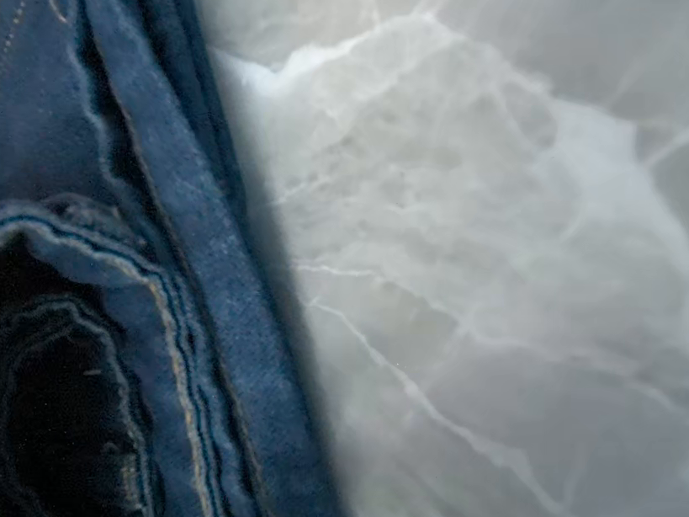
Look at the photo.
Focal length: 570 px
Can you tell how far pixel (113, 268) is from the camera? Roughly is fine.
Answer: The camera is 111 millimeters from pixel (113, 268).
what is distance of pixel (527, 349) to the camera
Roughly is fine.
Answer: Estimated at 88 millimeters.
Does the gap between the lens and pixel (101, 87) exceed 300 millimeters? Return a boolean.
Answer: False
Give me the range from the camera to pixel (254, 274). Roughly is fine.
Answer: 113 millimeters, roughly.
From this vantage point, how far off is pixel (184, 456)? Roughly is fine.
Answer: It's roughly 114 millimeters from the lens.
Are the camera and pixel (90, 263) more than 200 millimeters apart? Return a boolean.
Answer: False
Measure the straight-line distance from pixel (113, 268) to pixel (407, 440). Roughly is fine.
Answer: 65 millimeters or so.
